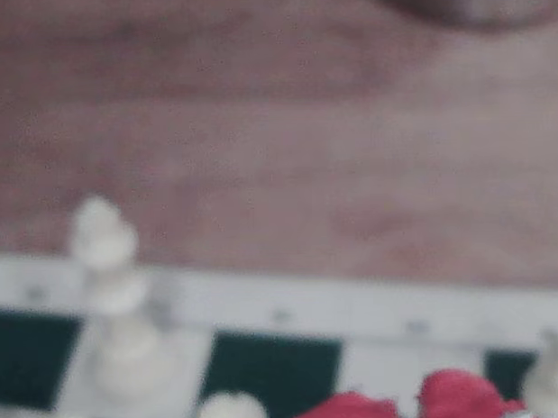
what is distance of the point at (352, 49) to the camera
Answer in metres. Use a full sentence.
=> Looking through the camera, the point at (352, 49) is about 0.417m away.
Estimate the camera's range to the point at (401, 221). Answer in metres. Use a full sentence.
=> The distance between the camera and the point at (401, 221) comes out to 0.346m.
How far does the point at (94, 233) lie from the point of view of this shot in metres? Use a full sentence.
=> From where the picture was taken, the point at (94, 233) is about 0.266m away.
Measure the straight-line distance from the point at (370, 314) to the point at (536, 337). Answer in metres. Use a full sentence.
=> The Euclidean distance from the point at (370, 314) to the point at (536, 337) measures 0.048m.
Depth estimate for the point at (235, 231), please. Answer in metres. Use a full sentence.
=> From the look of it, the point at (235, 231) is 0.346m from the camera.
Find the real distance, not the image one, between the point at (352, 49) and the point at (235, 231). Answer in metres. Use a full sentence.
=> The Euclidean distance from the point at (352, 49) to the point at (235, 231) measures 0.106m.
Range to the point at (536, 337) in metres? Use a full sentence.
=> The photo places the point at (536, 337) at a depth of 0.305m.
Is the point at (370, 314) at less than 0.2m from the camera? True or false?
=> False.
